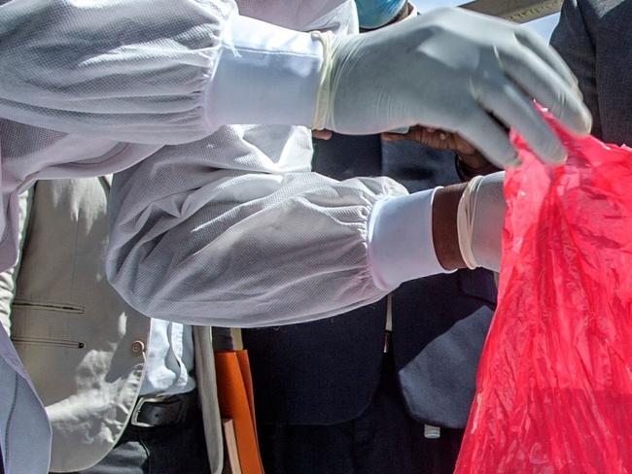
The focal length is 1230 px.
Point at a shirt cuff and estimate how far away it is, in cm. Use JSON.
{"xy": [263, 76], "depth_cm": 87.5}
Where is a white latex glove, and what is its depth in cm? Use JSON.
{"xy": [451, 83], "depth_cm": 83.0}
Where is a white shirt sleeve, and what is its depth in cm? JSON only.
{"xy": [259, 233], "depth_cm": 108.8}
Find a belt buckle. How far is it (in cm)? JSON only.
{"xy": [140, 407], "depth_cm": 133.5}
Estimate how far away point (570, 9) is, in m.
1.167
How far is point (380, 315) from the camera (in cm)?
143.0
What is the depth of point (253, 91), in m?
0.877
